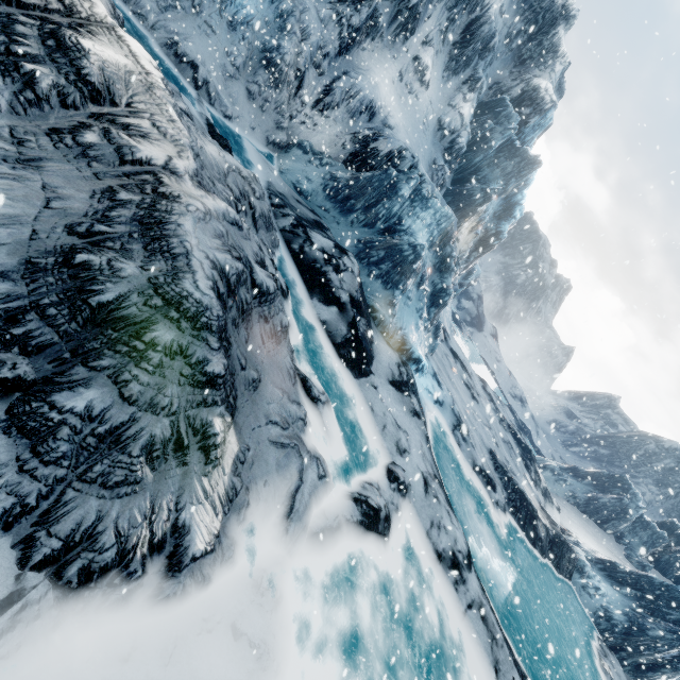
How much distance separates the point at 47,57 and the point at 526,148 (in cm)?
3536

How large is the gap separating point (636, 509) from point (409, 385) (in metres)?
38.8

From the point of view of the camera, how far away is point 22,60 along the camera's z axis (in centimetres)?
448

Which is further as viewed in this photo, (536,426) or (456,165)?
(536,426)

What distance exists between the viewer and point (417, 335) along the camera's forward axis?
17438 mm

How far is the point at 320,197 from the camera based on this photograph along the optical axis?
15789 mm

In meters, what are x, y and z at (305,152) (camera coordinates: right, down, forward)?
(-1.63, -8.83, 16.02)

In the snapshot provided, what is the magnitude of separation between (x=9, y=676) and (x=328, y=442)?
553 cm

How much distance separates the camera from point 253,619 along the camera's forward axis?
4316 mm

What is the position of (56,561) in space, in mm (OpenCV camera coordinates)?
(-2528, 1978, 3035)

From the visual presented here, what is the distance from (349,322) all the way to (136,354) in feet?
25.2

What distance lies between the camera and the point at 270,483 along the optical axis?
5.57 metres

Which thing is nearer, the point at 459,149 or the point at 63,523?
the point at 63,523

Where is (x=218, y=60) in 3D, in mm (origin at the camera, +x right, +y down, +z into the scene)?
(-4456, -10254, 12453)

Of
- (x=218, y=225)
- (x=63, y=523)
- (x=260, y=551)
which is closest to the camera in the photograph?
(x=63, y=523)

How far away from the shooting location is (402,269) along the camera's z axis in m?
15.8

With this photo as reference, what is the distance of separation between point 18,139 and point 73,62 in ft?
5.29

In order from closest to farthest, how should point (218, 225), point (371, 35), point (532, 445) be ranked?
point (218, 225) → point (371, 35) → point (532, 445)

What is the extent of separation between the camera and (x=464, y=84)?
90.6ft

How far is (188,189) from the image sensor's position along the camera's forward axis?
17.7 ft

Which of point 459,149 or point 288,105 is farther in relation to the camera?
point 459,149

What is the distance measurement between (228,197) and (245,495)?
21.2 feet

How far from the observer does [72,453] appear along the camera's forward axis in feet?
10.5
